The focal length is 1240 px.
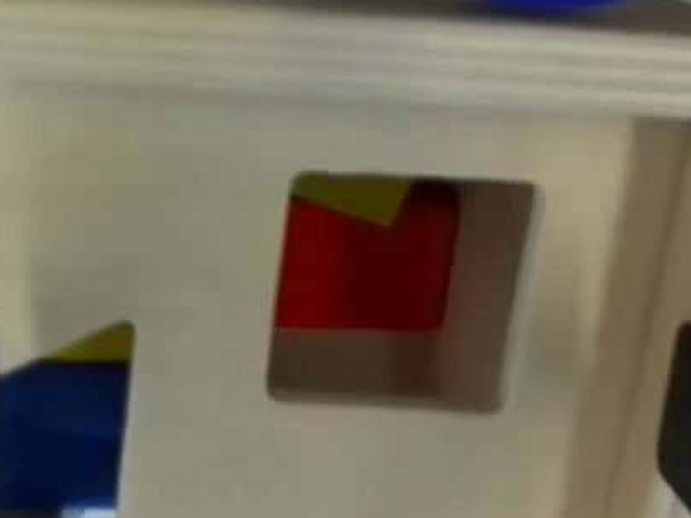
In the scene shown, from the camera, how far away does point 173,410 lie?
0.569 feet

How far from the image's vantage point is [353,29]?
0.153m

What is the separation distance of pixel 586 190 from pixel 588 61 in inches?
0.74

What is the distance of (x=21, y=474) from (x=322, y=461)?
0.141 feet

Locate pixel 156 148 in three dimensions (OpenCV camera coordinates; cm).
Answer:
(-2.4, -1.4, 15.8)

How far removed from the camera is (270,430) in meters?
0.177

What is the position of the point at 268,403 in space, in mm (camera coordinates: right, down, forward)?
(-11, 20, 175)

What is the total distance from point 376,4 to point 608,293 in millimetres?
50

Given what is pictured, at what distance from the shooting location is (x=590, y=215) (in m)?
0.172

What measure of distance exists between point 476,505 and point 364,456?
0.060 ft

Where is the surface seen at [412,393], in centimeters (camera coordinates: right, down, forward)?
(0.9, 1.9, 18.4)

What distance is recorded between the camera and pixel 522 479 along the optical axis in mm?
186

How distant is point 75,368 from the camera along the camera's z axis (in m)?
0.170

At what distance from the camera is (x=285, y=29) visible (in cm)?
15.1

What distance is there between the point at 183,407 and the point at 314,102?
4.7 cm

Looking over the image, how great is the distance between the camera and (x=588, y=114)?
0.540 feet

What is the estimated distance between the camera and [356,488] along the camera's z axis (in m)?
0.182

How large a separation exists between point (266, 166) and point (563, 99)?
0.121 feet
